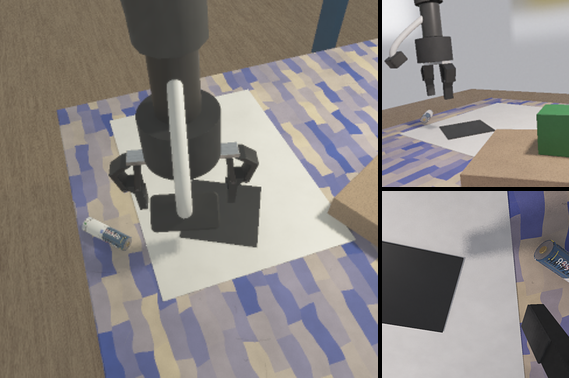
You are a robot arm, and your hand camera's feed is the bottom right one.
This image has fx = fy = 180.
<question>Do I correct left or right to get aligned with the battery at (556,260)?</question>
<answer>Looks like right.</answer>
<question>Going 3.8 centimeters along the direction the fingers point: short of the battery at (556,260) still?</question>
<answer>Yes</answer>
